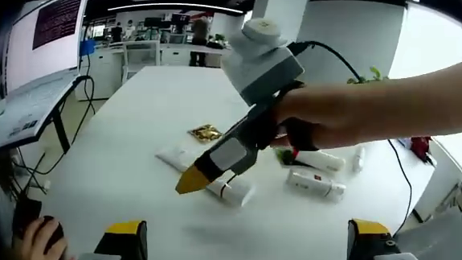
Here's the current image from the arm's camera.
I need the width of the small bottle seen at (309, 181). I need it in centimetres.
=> Best guess: 3.7 cm.
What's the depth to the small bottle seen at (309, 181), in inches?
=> Somewhere near 11.2 in.
